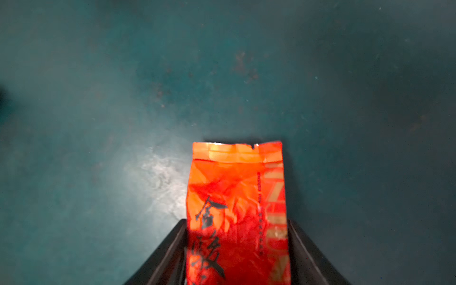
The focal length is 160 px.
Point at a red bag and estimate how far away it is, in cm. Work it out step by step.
Position in the image: (236, 209)
Edges: (187, 213), (285, 213)
Apparent size = 285 - 187 = 98 px
Actual size ~ 4.8 cm
Depth = focal length * actual size / apparent size = 160 * 4.8 / 98 = 7.8 cm
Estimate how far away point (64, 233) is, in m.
0.12
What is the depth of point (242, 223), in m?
0.07
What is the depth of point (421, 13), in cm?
10.5
